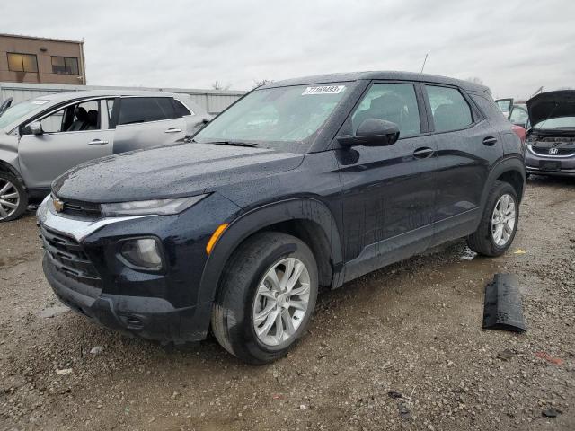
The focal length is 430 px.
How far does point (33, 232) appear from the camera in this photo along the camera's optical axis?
558 cm

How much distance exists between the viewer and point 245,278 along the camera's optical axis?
92.9 inches

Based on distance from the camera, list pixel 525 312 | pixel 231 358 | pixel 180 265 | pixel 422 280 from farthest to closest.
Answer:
pixel 422 280 > pixel 525 312 > pixel 231 358 > pixel 180 265

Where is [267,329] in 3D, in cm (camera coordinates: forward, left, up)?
(255, 12, -68)

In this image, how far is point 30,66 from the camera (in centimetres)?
3159

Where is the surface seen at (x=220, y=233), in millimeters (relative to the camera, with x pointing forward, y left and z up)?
(2232, 345, -90)

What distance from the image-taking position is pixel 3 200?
5.93 meters

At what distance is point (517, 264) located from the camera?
14.5ft

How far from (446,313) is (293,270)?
1442mm

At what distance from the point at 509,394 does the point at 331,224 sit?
1.38 m

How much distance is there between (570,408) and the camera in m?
2.27

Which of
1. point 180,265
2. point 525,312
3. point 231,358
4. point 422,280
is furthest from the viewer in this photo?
point 422,280

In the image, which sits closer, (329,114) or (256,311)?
(256,311)

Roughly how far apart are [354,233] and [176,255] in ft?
4.17

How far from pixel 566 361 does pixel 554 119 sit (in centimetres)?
858

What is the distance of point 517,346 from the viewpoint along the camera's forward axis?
286 cm

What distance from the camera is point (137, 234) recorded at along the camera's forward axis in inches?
83.7

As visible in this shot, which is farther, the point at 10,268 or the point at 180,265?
the point at 10,268

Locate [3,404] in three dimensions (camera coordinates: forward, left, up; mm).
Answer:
(2316, 1523, -1013)

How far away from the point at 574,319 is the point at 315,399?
2.16 meters

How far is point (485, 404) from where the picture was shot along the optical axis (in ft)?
7.57

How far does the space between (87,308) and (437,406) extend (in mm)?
1921

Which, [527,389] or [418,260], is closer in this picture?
[527,389]
